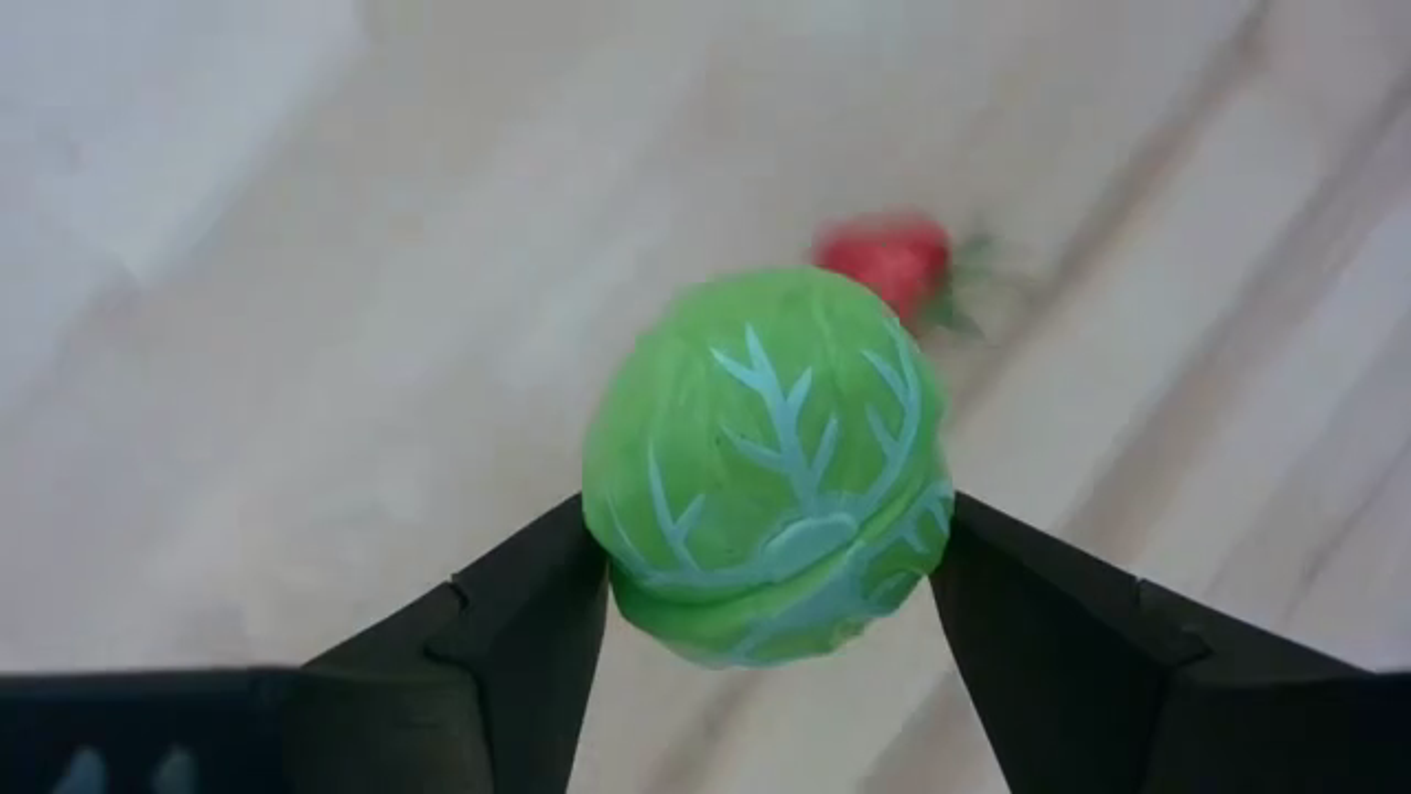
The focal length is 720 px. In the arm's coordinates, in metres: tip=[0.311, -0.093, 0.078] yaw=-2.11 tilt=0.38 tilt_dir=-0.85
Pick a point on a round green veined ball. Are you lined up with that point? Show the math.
Round green veined ball: at (772, 497)
Spot straight below the gripper: (776, 528)
Gap right in the image ≈ -0.006 m
Gap up in the image ≈ 0.008 m
Image right, in the arm's axes = (cos(yaw), sin(yaw)) = (cos(-2.11), sin(-2.11)) = (-0.513, -0.858)
Image up, in the arm's axes = (-sin(yaw), cos(yaw)) = (0.858, -0.513)
Move = gap right × image right + gap up × image up = -0.006 × (-0.513, -0.858) + 0.008 × (0.858, -0.513) = (0.010, 0.001) m
New position = tip + move = (0.311, -0.093) + (0.010, 0.001) = (0.321, -0.092) m
Length of the move = √(0.010² + 0.001²) = 0.010 m
Lined up (within 0.02 m)? 0.010 < 0.02, so yes
